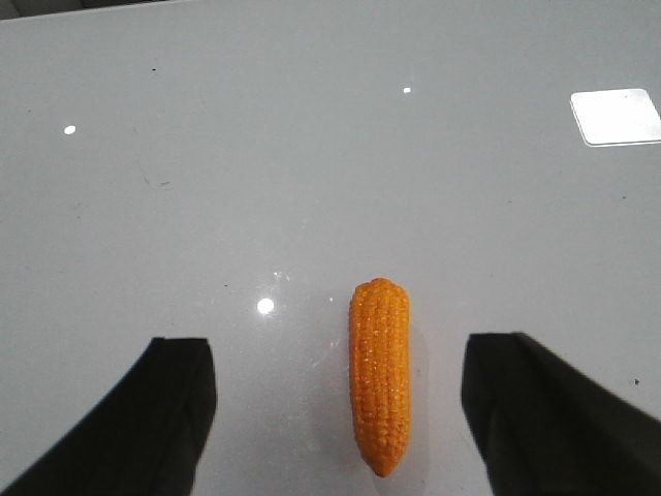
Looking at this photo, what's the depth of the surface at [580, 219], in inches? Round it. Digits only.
18

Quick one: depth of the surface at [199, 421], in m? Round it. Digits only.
0.10

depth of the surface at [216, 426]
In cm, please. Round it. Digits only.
38

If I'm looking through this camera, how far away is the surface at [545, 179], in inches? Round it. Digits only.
19

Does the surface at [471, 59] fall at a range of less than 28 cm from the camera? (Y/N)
N.

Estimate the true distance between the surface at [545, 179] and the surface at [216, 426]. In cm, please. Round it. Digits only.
36

